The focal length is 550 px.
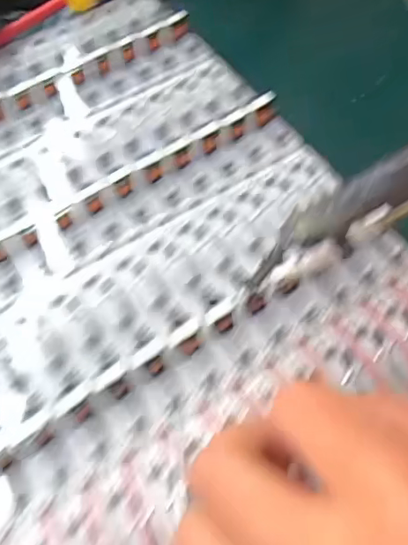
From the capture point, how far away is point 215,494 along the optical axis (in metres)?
0.138

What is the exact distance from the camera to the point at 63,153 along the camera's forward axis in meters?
0.254

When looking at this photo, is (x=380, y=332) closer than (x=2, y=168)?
Yes

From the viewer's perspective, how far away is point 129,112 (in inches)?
10.46

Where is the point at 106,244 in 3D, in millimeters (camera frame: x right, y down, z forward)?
(-42, -12, 230)

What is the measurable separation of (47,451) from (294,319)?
0.330ft

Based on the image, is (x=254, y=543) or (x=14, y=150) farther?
(x=14, y=150)

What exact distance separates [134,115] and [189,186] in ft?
0.179

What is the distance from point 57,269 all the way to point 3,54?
143 millimetres

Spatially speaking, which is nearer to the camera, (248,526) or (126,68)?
(248,526)

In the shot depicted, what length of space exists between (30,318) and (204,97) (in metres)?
0.133

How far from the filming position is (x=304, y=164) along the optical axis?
0.807 feet

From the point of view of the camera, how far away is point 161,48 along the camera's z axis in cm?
28.1

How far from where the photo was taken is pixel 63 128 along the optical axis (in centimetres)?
26.5

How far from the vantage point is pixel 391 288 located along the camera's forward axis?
8.59 inches

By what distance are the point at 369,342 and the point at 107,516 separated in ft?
0.361

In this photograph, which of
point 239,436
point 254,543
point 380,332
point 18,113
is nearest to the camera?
point 254,543

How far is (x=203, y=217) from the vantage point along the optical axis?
23.4 centimetres

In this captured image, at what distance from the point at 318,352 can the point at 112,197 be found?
10.8cm

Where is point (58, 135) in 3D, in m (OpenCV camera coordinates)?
(-0.071, -0.067, 0.262)

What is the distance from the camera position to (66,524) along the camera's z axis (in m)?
0.179

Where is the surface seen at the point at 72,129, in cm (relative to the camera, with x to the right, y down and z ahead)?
(-6.5, -7.1, 26.5)

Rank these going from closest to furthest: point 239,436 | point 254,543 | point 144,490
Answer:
point 254,543 < point 239,436 < point 144,490
